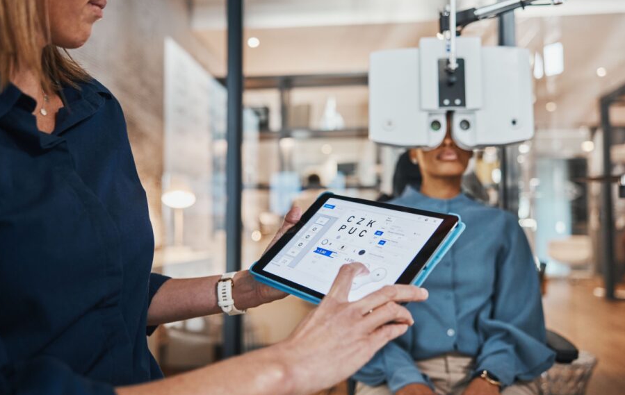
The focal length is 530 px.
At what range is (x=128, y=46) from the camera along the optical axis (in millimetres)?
2591

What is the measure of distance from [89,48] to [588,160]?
229cm

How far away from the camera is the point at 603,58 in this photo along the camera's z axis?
2.45 m

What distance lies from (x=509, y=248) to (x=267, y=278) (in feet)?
2.90

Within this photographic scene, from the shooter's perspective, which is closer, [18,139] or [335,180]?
[18,139]

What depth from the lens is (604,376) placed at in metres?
2.34

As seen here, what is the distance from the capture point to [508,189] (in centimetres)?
240

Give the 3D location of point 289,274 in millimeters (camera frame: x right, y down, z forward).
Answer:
(-33, 110, 758)

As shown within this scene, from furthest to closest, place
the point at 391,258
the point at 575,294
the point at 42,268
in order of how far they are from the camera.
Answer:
the point at 575,294 > the point at 391,258 > the point at 42,268

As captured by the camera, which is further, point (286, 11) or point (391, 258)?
point (286, 11)

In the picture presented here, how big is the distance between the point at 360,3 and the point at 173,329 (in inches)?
80.6

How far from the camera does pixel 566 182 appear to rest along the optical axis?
2458 mm

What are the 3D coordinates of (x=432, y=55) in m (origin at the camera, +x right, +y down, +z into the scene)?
(0.28, -0.34, 1.26)

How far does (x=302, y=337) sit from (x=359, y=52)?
2.61 m

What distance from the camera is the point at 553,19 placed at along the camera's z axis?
8.22ft

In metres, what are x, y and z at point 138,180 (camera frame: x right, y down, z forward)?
(-0.28, -0.03, 0.84)

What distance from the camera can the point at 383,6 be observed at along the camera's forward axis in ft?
9.57

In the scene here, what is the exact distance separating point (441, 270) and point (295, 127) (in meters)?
1.75

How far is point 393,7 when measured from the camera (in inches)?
114

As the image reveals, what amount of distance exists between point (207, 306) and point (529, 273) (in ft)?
3.00

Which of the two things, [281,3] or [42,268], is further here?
[281,3]

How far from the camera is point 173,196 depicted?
2.82 meters

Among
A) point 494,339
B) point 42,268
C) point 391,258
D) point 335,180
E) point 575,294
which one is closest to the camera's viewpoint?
point 42,268
